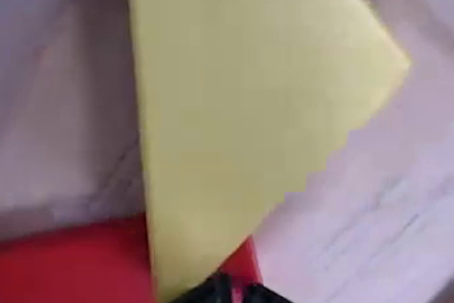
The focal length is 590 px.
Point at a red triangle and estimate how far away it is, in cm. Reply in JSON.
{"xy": [76, 282], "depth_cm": 13.7}
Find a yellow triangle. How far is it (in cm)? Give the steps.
Pixel: (268, 58)
Endpoints: (140, 111), (391, 91)
Size in pixels = √((391 - 140)² + (111 - 91)²) = 252 px
Real size ≈ 4.9 cm
Distance from the camera = focal length · real size / size in pixels = 590 · 4.9 / 252 = 11.5 cm
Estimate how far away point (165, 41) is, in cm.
10.8
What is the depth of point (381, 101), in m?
0.115
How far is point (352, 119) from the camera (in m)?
0.116
